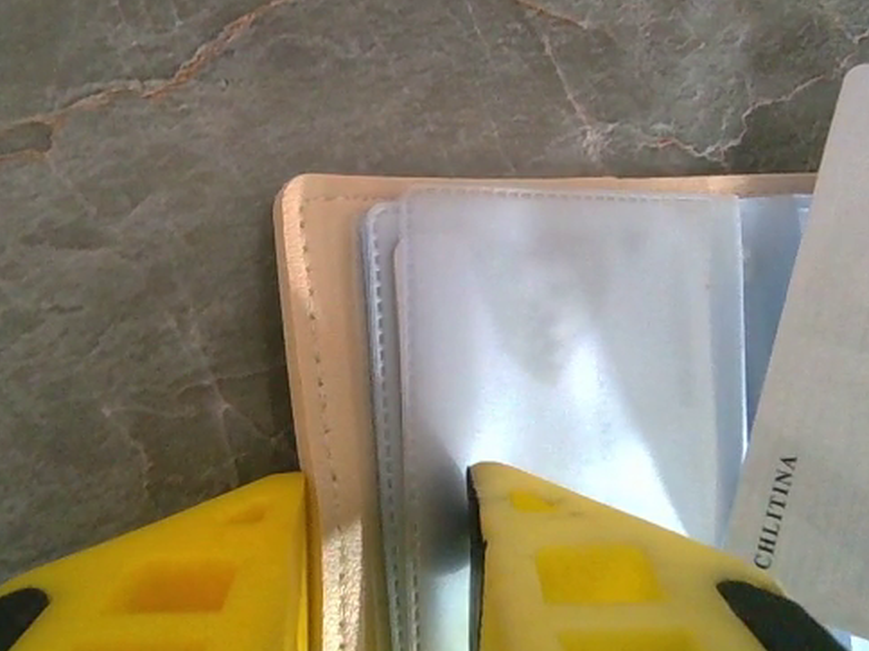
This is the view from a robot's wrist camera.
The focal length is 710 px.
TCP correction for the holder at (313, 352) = Left 1.1 cm and up 1.9 cm.
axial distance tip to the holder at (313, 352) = 0.8 cm.
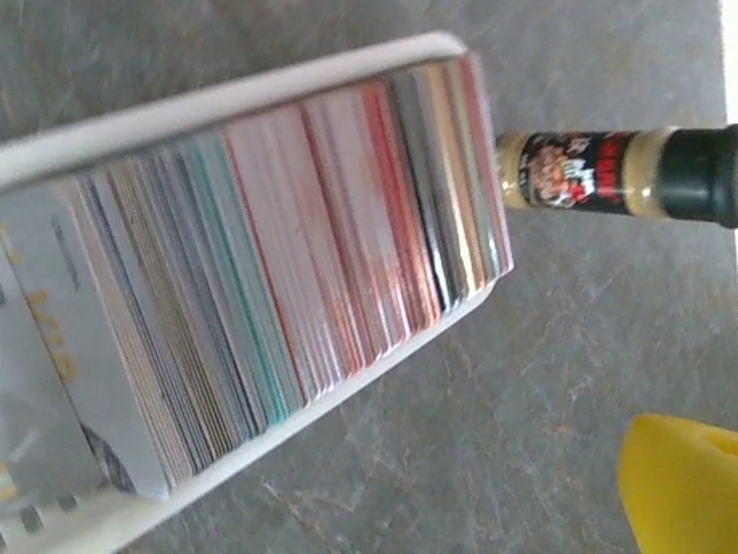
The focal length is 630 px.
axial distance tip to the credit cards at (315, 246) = 9.0 cm.
